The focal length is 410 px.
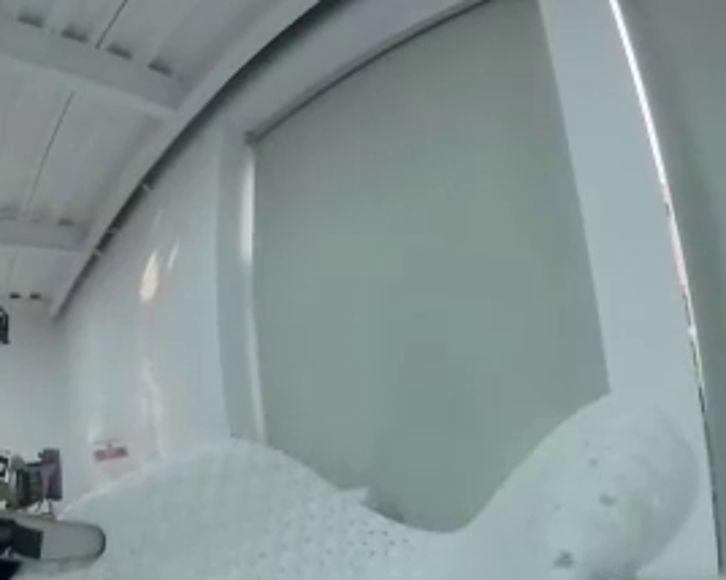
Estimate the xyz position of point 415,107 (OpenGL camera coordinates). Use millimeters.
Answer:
(163, 700, -1608)

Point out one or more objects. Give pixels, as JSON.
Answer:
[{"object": "mat", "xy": [237, 543]}]

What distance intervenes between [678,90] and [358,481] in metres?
1.691

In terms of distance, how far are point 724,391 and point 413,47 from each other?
1.729m

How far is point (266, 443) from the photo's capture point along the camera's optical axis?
189.8 centimetres

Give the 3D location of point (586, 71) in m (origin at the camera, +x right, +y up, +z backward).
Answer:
(0.571, 0.671, -1.056)

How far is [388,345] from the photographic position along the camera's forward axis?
147.0 cm

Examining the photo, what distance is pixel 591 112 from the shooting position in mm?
1014

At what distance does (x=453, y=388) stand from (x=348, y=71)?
4.979 feet

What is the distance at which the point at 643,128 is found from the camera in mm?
897

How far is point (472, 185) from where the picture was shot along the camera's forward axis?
53.24 inches

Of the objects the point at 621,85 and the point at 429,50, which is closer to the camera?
the point at 621,85

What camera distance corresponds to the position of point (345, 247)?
1708mm

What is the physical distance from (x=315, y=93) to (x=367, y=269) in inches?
40.14

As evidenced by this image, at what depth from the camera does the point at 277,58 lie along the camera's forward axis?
6.807 feet

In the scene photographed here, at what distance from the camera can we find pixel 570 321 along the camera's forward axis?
3.380ft

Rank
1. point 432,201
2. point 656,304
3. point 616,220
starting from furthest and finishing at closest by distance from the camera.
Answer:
point 432,201 → point 616,220 → point 656,304

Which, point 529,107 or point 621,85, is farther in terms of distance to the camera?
point 529,107
